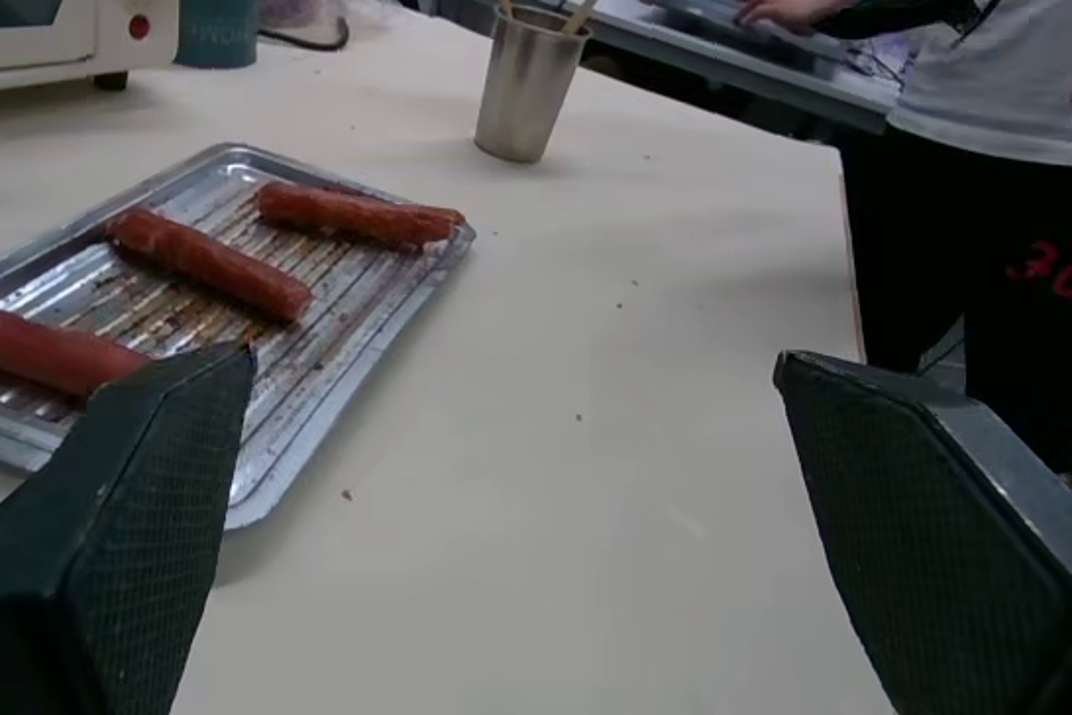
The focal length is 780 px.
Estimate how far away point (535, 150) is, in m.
0.499
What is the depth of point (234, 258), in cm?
28.8
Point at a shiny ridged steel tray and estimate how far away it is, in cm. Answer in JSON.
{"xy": [67, 281], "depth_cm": 27.3}
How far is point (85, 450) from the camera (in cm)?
6.8
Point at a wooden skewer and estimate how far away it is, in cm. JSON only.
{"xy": [574, 26], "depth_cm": 47.9}
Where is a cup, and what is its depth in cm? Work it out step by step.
Position in the image: (535, 57)
Edge pixels: (518, 162), (544, 13)
Size in the image = √((544 - 518)² + (162 - 13)²) = 151 px
Physical size ≈ 9.8 cm
Depth = focal length × physical size / size in the image = 780 × 9.8 / 151 = 50.6 cm
